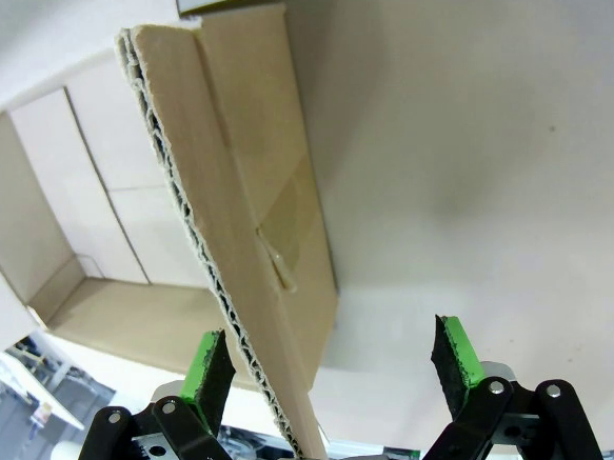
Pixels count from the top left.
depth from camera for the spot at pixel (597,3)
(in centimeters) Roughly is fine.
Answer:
15cm
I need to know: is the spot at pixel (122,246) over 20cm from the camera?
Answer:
yes
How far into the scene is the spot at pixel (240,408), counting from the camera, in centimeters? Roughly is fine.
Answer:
33cm
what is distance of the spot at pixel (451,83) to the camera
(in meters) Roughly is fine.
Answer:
0.21m
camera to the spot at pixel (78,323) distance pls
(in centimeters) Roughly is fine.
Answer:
38cm
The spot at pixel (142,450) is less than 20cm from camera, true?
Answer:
yes
